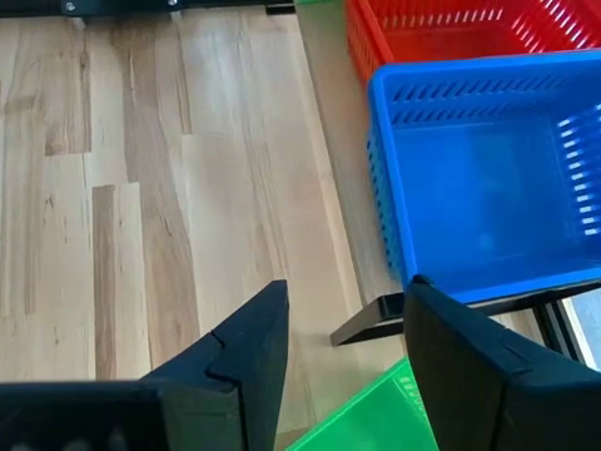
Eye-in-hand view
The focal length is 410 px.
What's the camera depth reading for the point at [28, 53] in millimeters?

451mm

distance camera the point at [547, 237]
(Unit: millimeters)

256mm

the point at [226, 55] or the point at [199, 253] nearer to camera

the point at [199, 253]

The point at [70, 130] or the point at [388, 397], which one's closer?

the point at [388, 397]

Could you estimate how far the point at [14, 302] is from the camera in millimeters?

360mm

